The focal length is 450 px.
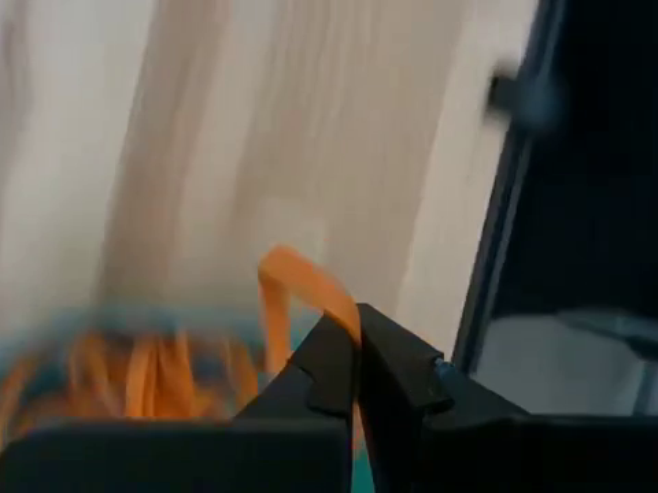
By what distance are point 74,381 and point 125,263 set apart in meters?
0.049

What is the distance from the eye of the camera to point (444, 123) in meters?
0.229

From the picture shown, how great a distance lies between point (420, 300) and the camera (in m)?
0.236

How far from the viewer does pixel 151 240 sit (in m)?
0.178

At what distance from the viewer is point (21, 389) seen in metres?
0.163

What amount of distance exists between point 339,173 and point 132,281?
0.103m

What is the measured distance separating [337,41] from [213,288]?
12.3cm

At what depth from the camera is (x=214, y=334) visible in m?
0.193

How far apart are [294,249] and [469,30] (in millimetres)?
143

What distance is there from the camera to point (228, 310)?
19.4 cm

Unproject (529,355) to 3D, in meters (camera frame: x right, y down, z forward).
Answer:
(0.121, 0.066, 0.274)

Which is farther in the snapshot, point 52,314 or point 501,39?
point 501,39

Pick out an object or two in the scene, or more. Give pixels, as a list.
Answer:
- orange rubber band (302,285)

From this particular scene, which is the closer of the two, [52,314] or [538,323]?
[52,314]

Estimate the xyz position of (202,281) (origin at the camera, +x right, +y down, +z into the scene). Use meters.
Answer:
(-0.055, 0.015, 0.188)

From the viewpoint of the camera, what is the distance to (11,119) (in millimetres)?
153

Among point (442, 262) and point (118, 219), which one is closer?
point (118, 219)

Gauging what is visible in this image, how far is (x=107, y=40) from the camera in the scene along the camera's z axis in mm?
163
